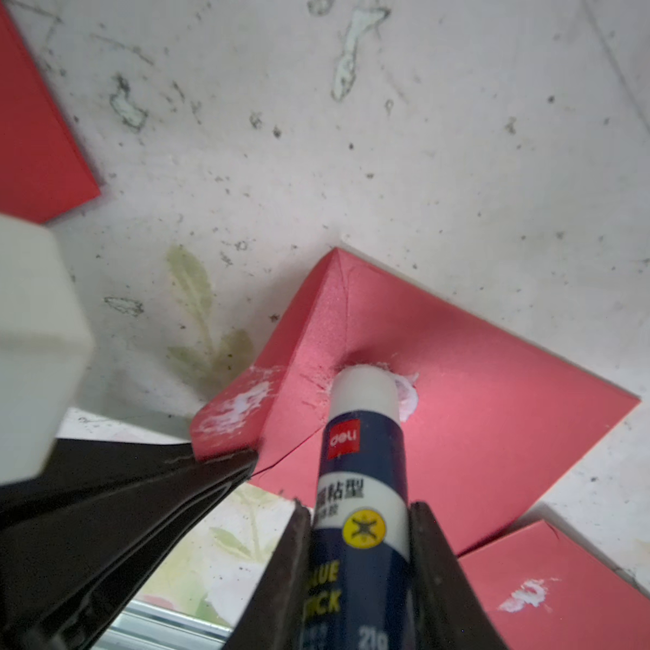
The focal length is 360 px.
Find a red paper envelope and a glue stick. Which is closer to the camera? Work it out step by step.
Red paper envelope: at (513, 411), depth: about 12.9 cm
Glue stick: at (355, 608), depth: about 6.8 cm
Depths: 6.8 < 12.9
Closer to the camera: glue stick
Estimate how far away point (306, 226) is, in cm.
11.2
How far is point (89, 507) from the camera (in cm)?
9.8
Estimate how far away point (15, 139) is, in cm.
11.2
